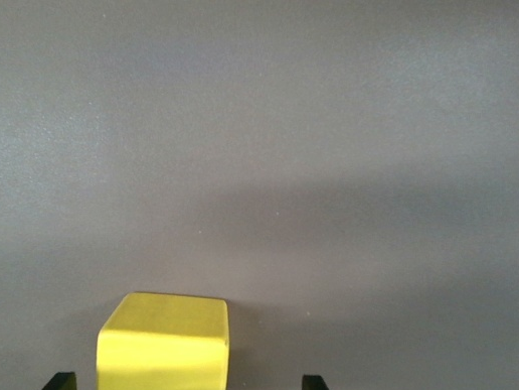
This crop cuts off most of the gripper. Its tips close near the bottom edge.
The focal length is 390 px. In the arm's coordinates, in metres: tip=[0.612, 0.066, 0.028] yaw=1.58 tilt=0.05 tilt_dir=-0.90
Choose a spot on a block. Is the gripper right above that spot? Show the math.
Block: at (164, 372)
Spot straight below the gripper: (193, 385)
Error right in the picture ≈ -0.009 m
Error up in the picture ≈ 0.014 m
Picture right, in the arm's axes = (cos(yaw), sin(yaw)) = (cos(1.58), sin(1.58)) = (-0.009, 1.000)
Picture up, in the arm's axes = (-sin(yaw), cos(yaw)) = (-1.000, -0.009)
Move = error right · picture right + error up · picture up = -0.009 · (-0.009, 1.000) + 0.014 · (-1.000, -0.009) = (-0.014, -0.009) m
New position = tip + move = (0.612, 0.066) + (-0.014, -0.009) = (0.598, 0.057) m
Distance to move = √((-0.014)² + (-0.009)²) = 0.017 m
Lined up (within 0.02 m)? 0.017 < 0.02, so yes
